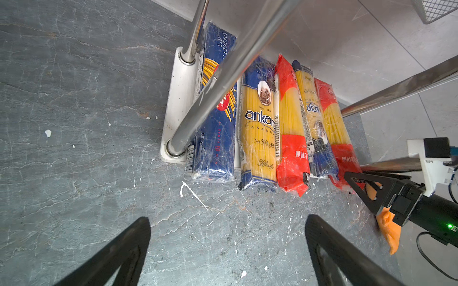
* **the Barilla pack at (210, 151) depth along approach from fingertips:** 0.122 meters.
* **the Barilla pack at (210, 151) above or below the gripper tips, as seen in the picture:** Above.
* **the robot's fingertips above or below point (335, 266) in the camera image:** Above.
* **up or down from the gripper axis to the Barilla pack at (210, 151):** Down.
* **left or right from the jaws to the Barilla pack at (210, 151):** Left.
